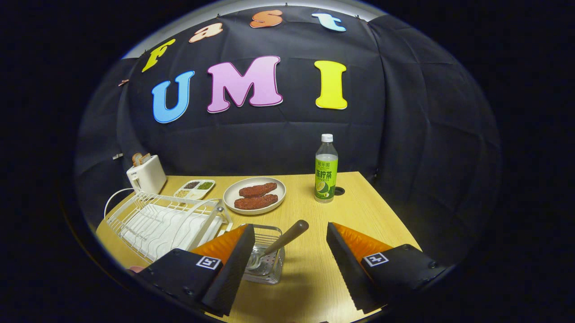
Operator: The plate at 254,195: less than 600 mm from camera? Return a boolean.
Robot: True
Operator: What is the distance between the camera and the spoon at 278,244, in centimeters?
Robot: Approx. 13.8 cm
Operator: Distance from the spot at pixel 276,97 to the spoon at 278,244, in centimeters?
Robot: Approx. 60.9 cm
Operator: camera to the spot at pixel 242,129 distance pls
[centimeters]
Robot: Approx. 59.8 cm
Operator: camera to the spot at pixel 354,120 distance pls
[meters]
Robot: Approx. 0.630 m
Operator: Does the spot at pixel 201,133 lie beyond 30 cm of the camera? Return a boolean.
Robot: True
